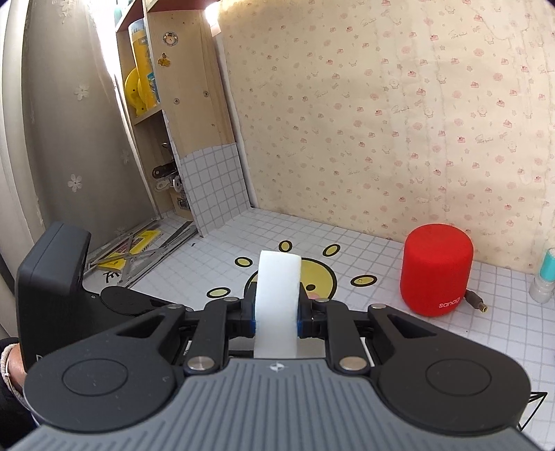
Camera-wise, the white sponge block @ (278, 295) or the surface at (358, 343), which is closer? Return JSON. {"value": "surface at (358, 343)"}
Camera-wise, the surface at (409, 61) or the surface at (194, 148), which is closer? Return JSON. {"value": "surface at (409, 61)"}
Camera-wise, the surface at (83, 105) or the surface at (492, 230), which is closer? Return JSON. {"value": "surface at (492, 230)"}
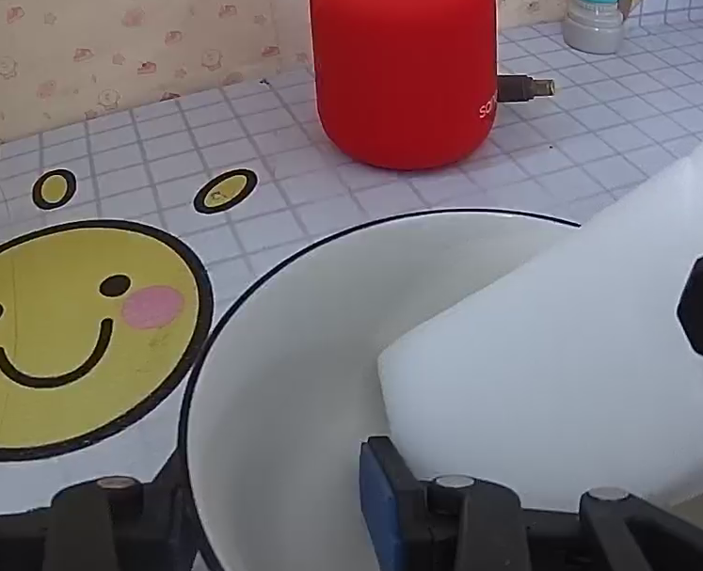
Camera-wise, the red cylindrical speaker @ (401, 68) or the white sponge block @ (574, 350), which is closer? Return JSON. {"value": "white sponge block"}
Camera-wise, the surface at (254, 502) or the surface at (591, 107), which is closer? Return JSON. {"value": "surface at (254, 502)"}
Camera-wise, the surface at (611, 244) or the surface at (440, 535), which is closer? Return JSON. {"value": "surface at (440, 535)"}
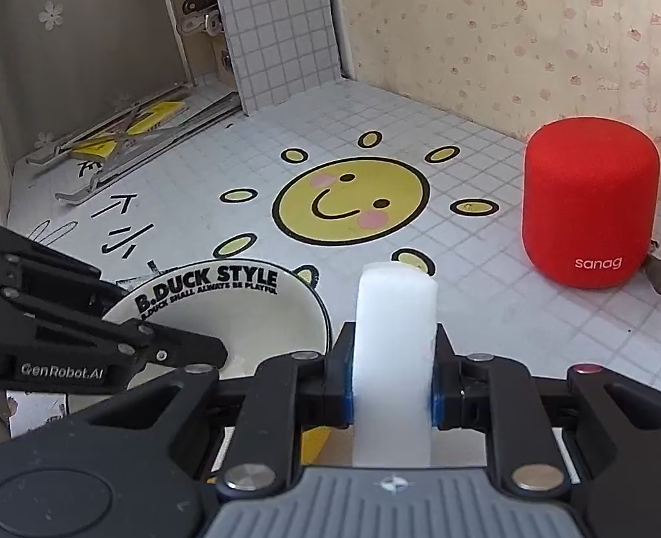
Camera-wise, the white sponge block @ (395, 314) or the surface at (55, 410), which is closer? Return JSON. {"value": "white sponge block @ (395, 314)"}
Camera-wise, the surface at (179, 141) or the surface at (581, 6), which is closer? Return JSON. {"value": "surface at (581, 6)"}
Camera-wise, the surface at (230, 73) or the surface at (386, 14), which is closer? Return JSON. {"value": "surface at (386, 14)"}
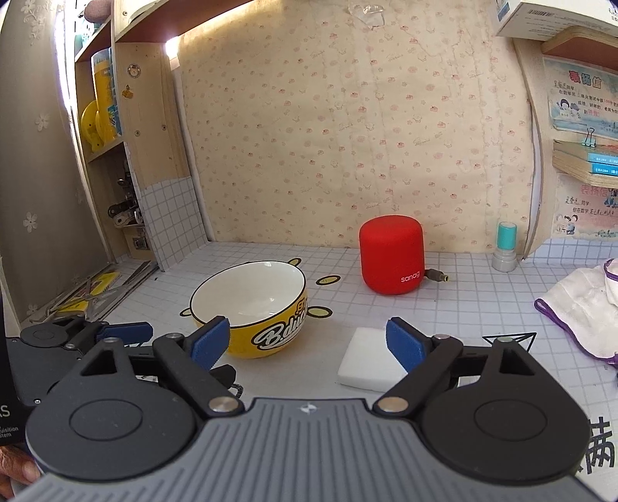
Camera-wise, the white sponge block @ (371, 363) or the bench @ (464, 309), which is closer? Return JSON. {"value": "white sponge block"}
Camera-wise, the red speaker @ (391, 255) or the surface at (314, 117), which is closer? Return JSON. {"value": "red speaker @ (391, 255)"}
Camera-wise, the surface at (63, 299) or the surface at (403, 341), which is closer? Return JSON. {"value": "surface at (403, 341)"}
